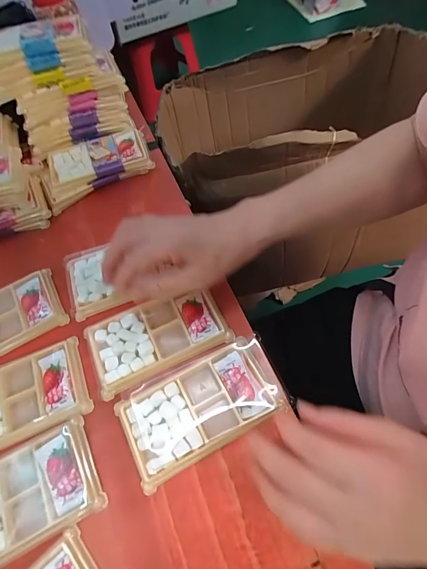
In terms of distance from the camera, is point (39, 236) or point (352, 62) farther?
point (352, 62)

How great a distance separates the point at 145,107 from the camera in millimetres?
1577

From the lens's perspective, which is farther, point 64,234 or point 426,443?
point 64,234

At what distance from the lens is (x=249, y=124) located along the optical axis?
0.836 m

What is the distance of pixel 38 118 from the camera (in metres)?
0.433

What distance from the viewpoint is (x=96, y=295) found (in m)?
0.367

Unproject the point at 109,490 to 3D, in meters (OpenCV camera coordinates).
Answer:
(-0.089, 0.176, 0.288)

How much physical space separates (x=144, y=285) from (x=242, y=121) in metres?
0.670

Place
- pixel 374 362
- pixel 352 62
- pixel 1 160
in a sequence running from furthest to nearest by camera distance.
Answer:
pixel 352 62 > pixel 1 160 > pixel 374 362

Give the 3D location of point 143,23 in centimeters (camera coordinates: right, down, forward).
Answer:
(-25.4, -95.3, 123.5)

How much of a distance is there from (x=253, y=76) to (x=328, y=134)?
37.8cm

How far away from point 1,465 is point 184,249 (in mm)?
245

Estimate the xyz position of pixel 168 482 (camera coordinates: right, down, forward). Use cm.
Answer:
(-3.8, 16.8, 28.6)

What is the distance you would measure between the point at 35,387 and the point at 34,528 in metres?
0.115

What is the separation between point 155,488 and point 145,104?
165.3 cm

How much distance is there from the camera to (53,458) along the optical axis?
0.291 m

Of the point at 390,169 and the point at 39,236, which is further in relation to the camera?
the point at 39,236

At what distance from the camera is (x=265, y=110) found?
814mm

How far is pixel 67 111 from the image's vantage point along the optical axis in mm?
452

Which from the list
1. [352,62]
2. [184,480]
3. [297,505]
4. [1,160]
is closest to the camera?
[297,505]

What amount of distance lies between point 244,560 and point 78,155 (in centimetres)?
48.6

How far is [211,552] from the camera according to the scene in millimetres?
259

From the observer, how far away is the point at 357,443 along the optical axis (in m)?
0.217
